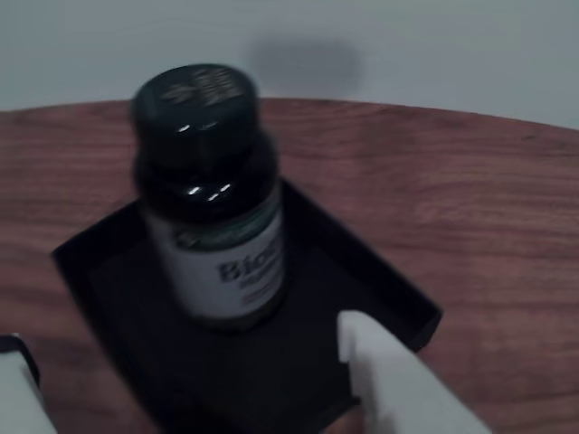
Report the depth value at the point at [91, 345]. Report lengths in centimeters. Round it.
24
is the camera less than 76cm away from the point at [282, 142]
yes
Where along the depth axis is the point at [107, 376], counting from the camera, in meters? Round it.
0.23
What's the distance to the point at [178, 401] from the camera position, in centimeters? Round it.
21
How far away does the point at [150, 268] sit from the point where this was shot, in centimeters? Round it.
27
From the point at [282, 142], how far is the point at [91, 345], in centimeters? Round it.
24
